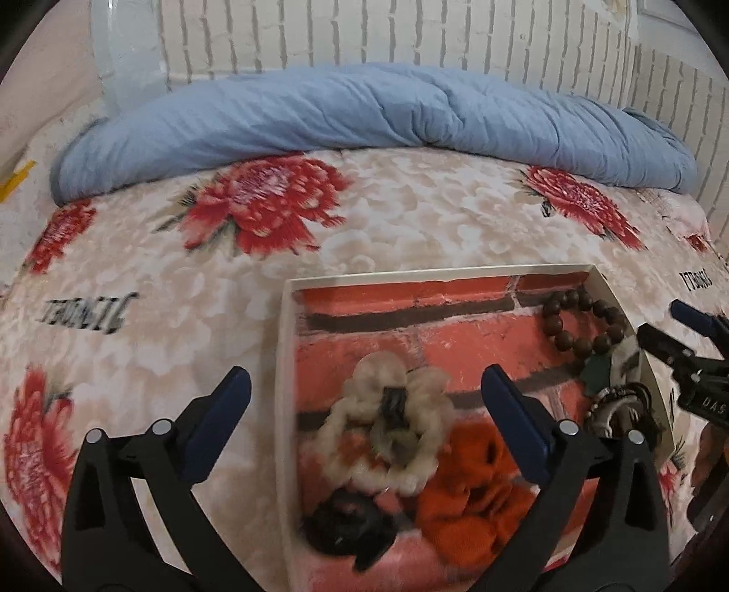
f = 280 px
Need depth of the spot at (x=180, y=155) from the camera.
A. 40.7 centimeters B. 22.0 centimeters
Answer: A. 40.7 centimeters
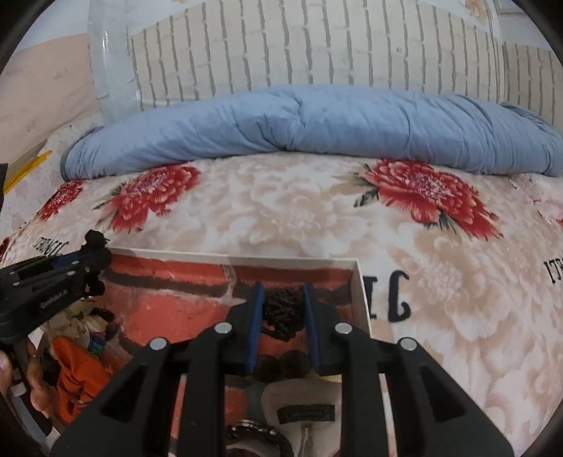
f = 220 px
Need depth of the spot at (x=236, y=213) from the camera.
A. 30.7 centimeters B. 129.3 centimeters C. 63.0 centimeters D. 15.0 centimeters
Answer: A. 30.7 centimeters
